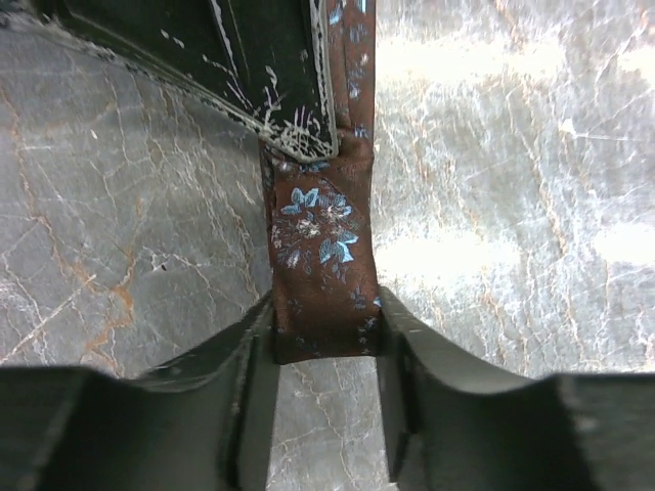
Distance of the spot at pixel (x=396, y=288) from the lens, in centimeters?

16.2 centimeters

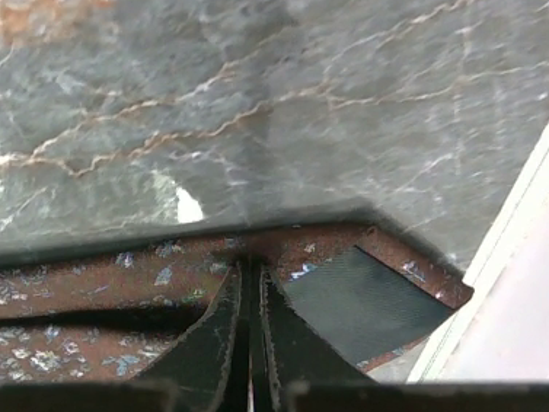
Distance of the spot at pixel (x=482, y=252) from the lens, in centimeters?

16.3 centimeters

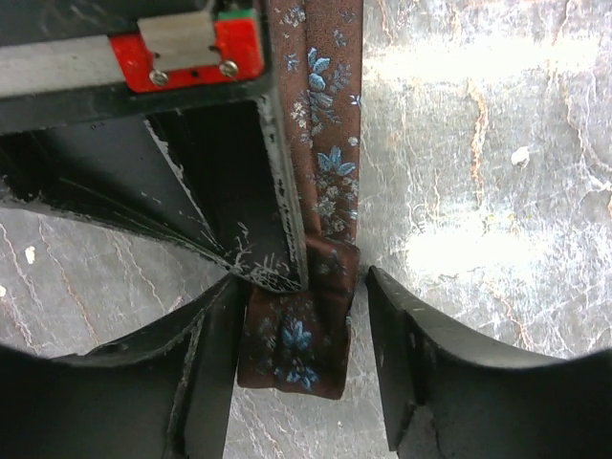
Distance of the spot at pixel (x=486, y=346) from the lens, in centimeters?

7.5 centimeters

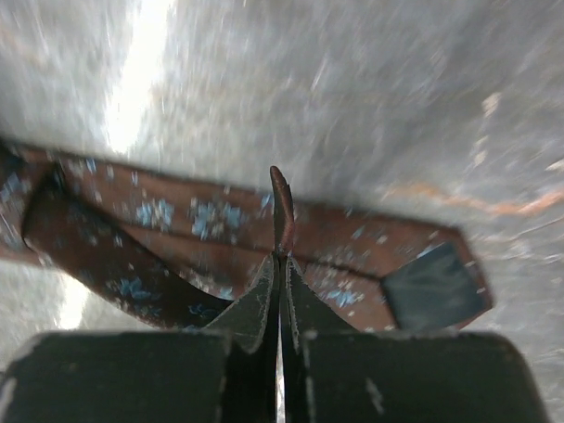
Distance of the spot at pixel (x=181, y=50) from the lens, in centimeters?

16.2 centimeters

